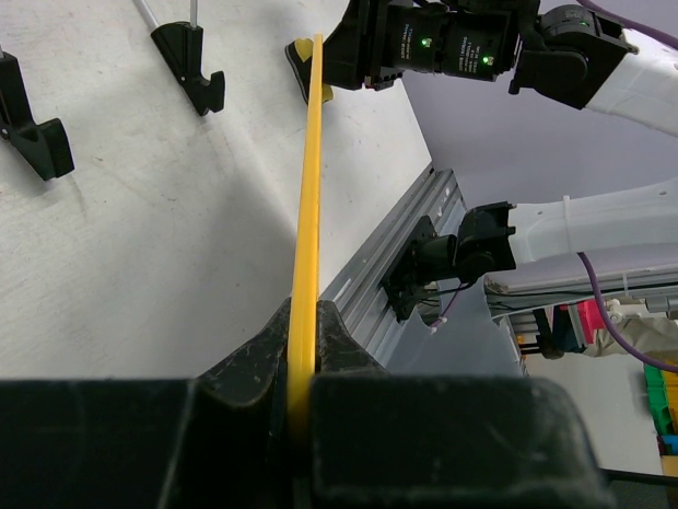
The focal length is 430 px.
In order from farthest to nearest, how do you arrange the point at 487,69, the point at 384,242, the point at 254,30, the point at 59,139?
the point at 384,242, the point at 254,30, the point at 487,69, the point at 59,139

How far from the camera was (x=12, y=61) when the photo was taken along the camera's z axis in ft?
0.70

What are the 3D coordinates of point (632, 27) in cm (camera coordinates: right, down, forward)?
(25.4, -19.6, 37.8)

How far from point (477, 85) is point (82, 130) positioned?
0.66 meters

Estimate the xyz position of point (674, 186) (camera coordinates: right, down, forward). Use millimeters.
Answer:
(348, -70, 452)

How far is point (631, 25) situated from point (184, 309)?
1.453 feet

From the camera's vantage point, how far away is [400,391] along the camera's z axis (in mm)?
34

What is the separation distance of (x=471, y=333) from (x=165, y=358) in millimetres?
627

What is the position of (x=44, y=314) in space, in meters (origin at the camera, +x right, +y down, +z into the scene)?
(-0.168, 0.034, 0.238)

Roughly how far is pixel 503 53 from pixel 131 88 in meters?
0.31

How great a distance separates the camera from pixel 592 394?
99.80 inches

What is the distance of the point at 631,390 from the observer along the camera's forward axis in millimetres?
2474

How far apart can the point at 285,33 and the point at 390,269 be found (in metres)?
0.31

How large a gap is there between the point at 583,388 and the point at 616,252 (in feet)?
7.02

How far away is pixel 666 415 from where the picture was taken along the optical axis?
7.765 ft

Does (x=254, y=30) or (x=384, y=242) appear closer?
(x=254, y=30)

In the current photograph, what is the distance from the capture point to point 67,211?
0.848ft

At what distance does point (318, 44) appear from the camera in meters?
0.28

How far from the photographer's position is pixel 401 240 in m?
0.63

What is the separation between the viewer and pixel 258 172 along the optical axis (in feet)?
1.34

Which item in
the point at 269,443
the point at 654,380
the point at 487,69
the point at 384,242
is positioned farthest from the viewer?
the point at 654,380

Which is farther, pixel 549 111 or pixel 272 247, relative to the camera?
pixel 549 111

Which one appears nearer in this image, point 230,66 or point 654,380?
point 230,66
